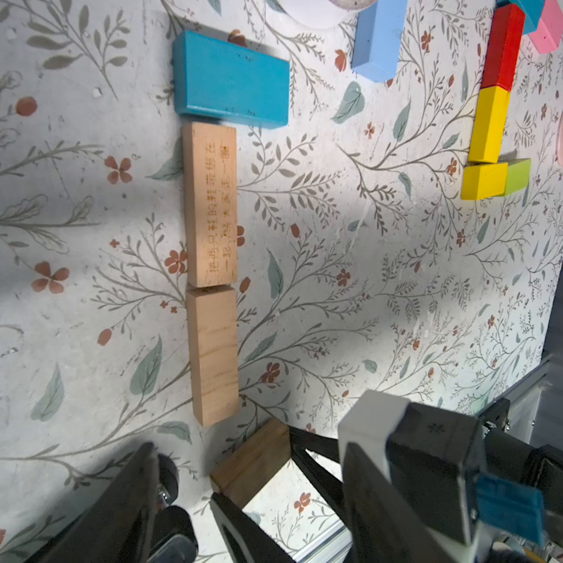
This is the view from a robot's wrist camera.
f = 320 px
Measured left/right from the fingertips, the tan two-block column at [210, 204] sits 0.02 meters to the left.
The up/down move of the end effector in its own frame that lines it up with the teal block at [231, 80] is 0.10 meters up.
Along the gripper's pointing direction, the teal block at [231, 80] lies ahead of the fingertips by 0.11 meters.
Viewed through the wrist-mounted camera, the tan two-block column at [210, 204] is displaced vertically from the gripper's boresight by 0.05 meters up.
For the fingertips to be even with the tan two-block column at [210, 204], the arm must advance 0.09 meters.
